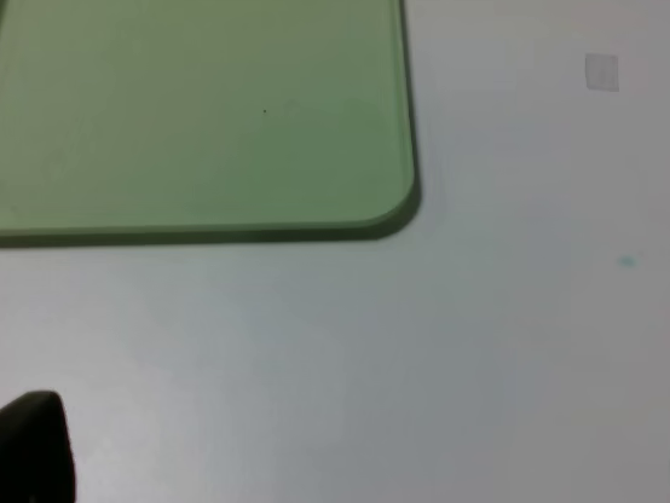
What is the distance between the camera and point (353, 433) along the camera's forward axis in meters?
0.351

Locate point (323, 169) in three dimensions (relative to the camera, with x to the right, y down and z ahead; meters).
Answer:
(-0.007, -0.047, 0.419)

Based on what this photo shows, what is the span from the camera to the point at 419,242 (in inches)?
15.78

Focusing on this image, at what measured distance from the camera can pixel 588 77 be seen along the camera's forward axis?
457mm

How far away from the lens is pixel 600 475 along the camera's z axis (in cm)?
34.2

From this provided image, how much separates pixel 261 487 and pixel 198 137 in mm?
202

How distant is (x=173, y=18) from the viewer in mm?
473

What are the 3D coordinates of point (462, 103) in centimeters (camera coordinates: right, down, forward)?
(7.7, -9.0, 44.7)

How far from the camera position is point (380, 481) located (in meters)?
0.340

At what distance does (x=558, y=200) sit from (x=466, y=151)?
5.9 centimetres

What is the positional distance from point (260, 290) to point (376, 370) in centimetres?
7.4

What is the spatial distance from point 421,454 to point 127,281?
17.5cm

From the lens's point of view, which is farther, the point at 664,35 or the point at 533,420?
the point at 664,35

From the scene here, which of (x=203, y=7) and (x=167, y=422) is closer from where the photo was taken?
(x=167, y=422)

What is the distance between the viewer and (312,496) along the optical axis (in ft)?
1.105

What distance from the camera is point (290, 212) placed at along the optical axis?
1.331 ft

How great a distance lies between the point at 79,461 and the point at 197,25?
273mm

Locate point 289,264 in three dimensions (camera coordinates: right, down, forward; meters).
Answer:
(-0.024, 0.007, 0.394)

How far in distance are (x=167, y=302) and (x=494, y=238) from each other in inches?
7.01

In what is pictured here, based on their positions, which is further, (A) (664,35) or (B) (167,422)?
(A) (664,35)

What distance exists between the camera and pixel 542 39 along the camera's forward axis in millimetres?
472
